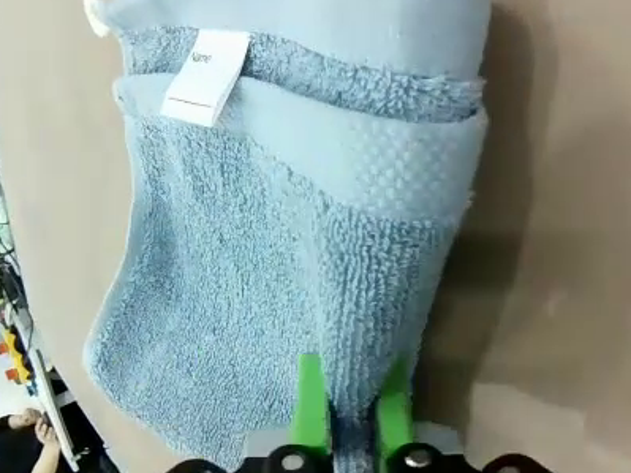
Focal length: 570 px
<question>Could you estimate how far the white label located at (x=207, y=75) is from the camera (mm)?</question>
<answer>164</answer>
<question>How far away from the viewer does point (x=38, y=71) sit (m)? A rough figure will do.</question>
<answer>0.39</answer>
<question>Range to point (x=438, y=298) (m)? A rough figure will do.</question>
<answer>0.15</answer>
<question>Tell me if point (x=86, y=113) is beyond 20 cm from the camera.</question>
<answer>yes</answer>
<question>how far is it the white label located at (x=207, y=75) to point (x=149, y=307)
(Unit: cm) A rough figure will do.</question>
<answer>11</answer>
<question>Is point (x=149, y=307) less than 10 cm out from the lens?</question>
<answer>no</answer>
